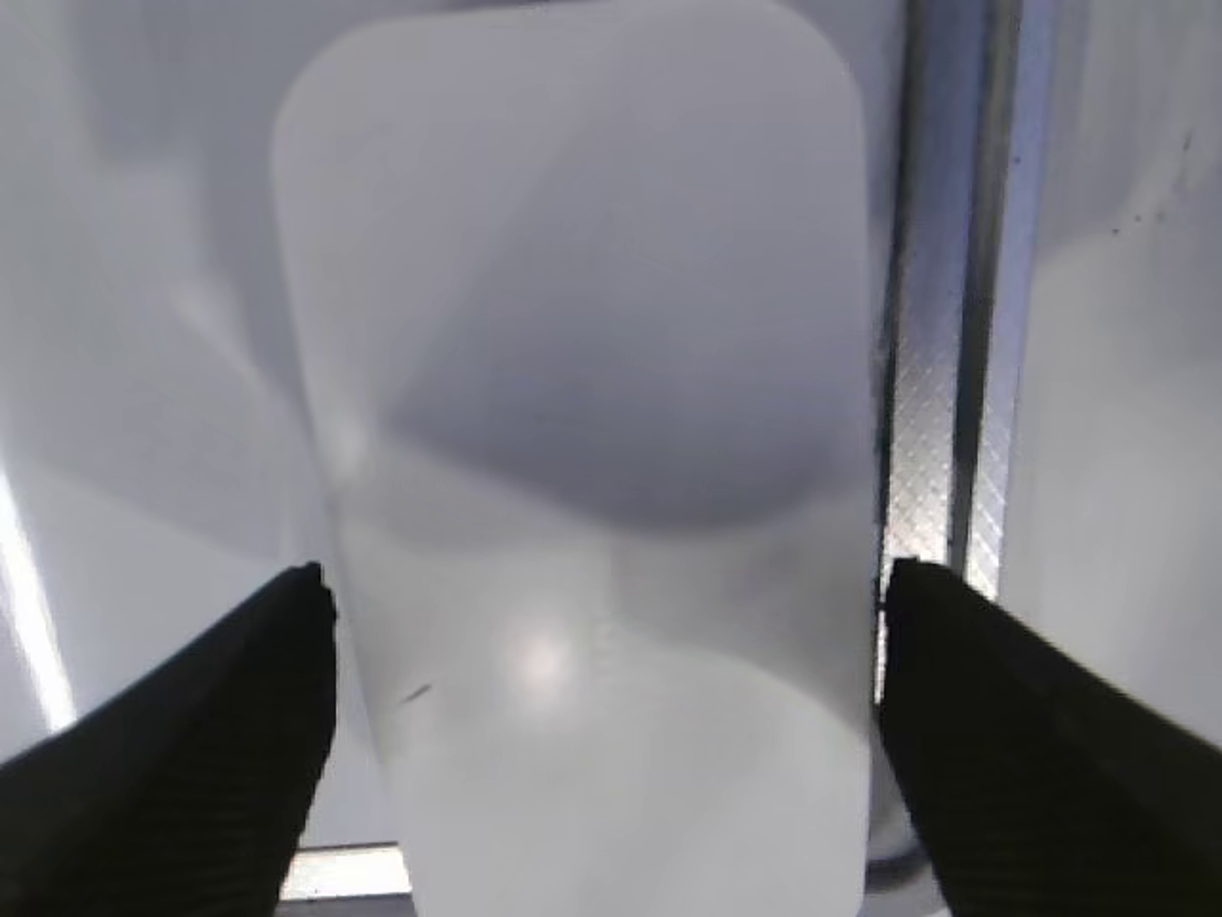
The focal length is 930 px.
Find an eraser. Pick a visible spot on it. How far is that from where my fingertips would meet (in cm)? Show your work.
Where the fingertips would meet: at (606, 620), depth ≈ 12.1 cm
Eraser: at (575, 365), depth ≈ 13.6 cm
Ahead = object depth - fingertip depth = 13.6 - 12.1 = 1.5 cm
Right of the fingertips ≈ -0.5 cm
Down from the fingertips ≈ -3.4 cm
Straight-line distance = √(ahead² + right² + down²) = √(1.5² + (-0.5)² + (-3.4)²) = 3.7 cm
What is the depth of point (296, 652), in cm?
10.6
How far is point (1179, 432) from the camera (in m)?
0.156
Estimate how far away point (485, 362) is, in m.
0.135
